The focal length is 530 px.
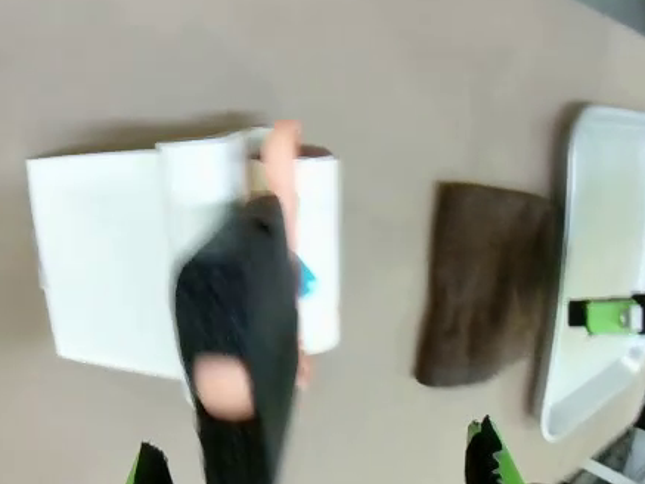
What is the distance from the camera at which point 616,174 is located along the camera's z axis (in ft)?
1.821

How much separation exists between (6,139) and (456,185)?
11.80 inches

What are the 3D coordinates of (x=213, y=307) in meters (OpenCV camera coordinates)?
(-0.027, 0.016, 0.127)

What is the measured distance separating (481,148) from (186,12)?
248mm

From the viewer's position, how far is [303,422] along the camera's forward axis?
354 mm

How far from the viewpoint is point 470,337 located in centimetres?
42.1

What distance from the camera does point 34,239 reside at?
234 millimetres

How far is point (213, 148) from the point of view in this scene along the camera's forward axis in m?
0.182

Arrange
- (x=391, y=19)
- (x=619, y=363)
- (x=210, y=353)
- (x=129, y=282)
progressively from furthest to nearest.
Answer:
(x=619, y=363) → (x=391, y=19) → (x=129, y=282) → (x=210, y=353)

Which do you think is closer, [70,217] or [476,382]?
[70,217]

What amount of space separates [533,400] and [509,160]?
27.8 centimetres

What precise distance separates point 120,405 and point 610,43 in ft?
1.912

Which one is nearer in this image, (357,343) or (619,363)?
(357,343)

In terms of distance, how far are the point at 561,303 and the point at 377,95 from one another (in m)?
0.299

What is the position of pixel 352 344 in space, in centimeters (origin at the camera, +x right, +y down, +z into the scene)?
(2.1, 7.1, 36.6)

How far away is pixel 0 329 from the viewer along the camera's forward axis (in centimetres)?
23.0

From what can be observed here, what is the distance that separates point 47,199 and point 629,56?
2.026ft

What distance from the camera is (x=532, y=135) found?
44.2 cm

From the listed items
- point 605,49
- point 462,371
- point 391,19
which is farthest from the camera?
point 605,49

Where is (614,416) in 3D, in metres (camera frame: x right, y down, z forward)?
(0.474, 0.263, 0.735)

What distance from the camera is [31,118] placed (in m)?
0.223

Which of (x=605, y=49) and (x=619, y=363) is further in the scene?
(x=619, y=363)

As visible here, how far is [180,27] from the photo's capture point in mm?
256
